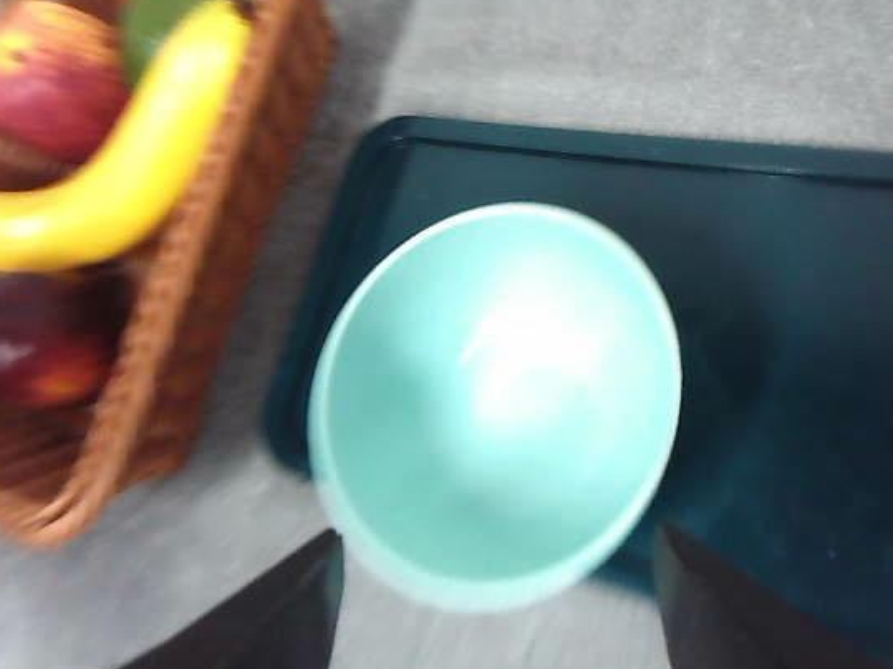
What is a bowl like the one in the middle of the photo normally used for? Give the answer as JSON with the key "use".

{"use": "holding or serving food"}

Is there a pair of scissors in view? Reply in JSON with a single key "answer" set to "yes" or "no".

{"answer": "no"}

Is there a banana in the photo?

Yes, there is.

I want to point straight at the apple @ x=50, y=81. In my camera view, up or down?

Up.

